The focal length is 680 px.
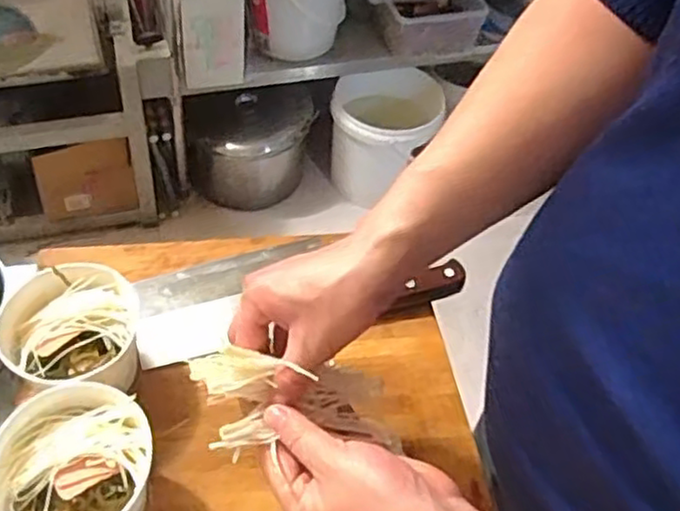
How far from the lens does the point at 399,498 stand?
1.376 feet

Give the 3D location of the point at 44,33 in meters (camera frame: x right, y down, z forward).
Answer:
(-0.599, -0.449, 1.279)

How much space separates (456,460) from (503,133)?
0.982 ft

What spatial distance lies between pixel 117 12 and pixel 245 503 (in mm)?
1207

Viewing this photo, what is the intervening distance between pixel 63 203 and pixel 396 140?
2.808ft

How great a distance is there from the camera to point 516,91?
1.433 feet

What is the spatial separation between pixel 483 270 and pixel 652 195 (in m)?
0.399

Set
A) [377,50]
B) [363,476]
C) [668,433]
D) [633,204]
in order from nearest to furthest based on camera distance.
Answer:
[668,433], [633,204], [363,476], [377,50]

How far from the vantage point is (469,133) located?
445 mm

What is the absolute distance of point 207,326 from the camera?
677 mm

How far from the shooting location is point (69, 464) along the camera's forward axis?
0.518m

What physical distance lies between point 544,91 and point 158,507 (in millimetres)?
426

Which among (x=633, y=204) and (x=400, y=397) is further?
(x=400, y=397)

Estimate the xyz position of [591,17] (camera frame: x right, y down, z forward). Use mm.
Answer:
(145, -142, 422)

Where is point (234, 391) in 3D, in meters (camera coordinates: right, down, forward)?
(-0.075, 0.091, 0.471)

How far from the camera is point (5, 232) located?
1656mm

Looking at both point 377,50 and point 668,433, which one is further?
point 377,50

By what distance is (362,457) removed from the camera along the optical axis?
0.440 m

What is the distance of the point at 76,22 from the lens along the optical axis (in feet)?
4.237

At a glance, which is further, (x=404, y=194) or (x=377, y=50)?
(x=377, y=50)

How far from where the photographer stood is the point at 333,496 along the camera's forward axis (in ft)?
1.424

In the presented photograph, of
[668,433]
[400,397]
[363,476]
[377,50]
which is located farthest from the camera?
[377,50]

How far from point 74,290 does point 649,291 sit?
0.468 meters
